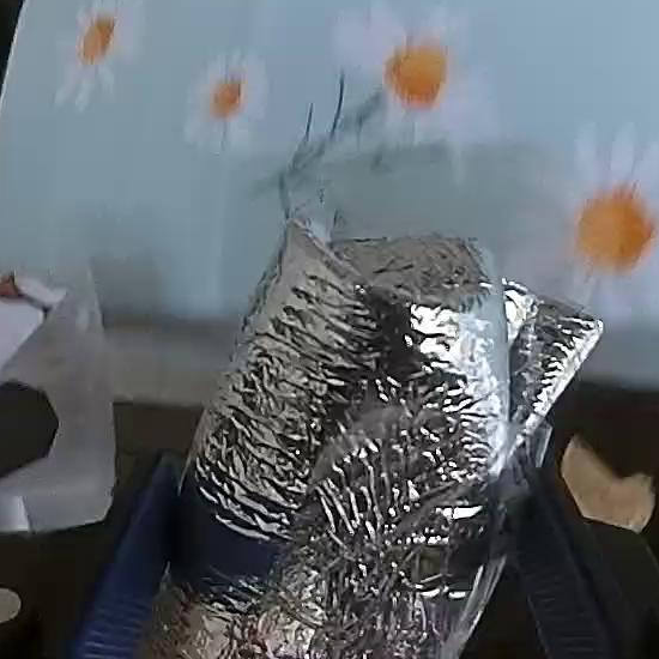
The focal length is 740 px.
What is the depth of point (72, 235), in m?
0.289
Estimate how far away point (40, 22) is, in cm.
34.6
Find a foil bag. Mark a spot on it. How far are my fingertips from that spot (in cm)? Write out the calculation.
Where the fingertips would meet: at (342, 488), depth ≈ 12.9 cm
Foil bag: at (369, 471), depth ≈ 9.5 cm
Ahead = object depth - fingertip depth = 9.5 - 12.9 = -3.4 cm
Right of the fingertips ≈ 0.3 cm
Down from the fingertips ≈ -1.2 cm
Straight-line distance = √(ahead² + right² + down²) = √((-3.4)² + 0.3² + (-1.2)²) = 3.6 cm
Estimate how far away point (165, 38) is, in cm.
27.9
